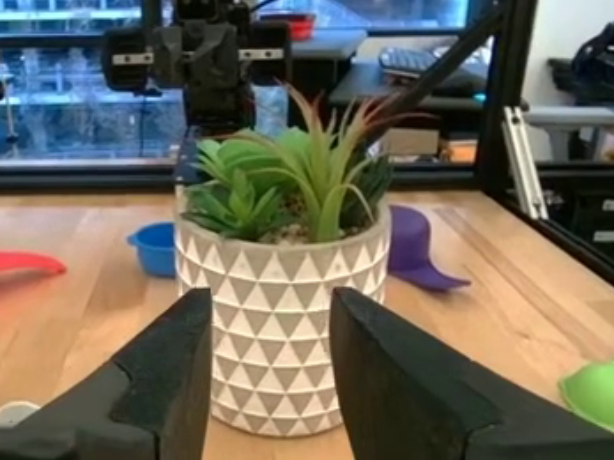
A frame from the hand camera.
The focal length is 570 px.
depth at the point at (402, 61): 131.0 cm
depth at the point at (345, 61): 124.0 cm
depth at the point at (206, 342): 8.8 cm
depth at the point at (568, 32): 344.0 cm
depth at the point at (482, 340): 47.0 cm
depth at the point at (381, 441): 8.4 cm
